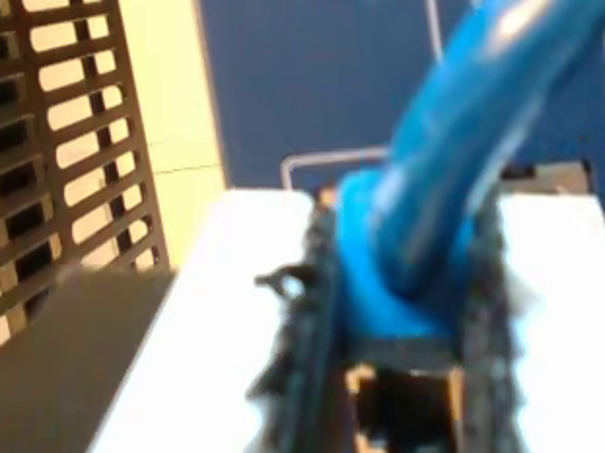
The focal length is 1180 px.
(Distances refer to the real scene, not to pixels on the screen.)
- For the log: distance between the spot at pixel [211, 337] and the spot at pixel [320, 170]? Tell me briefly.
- Roughly 1.3 in.
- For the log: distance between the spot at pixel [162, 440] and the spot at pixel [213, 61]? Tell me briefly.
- Roughly 1.9 in.
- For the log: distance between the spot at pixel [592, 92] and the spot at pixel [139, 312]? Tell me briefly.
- Roughly 1.8 in.
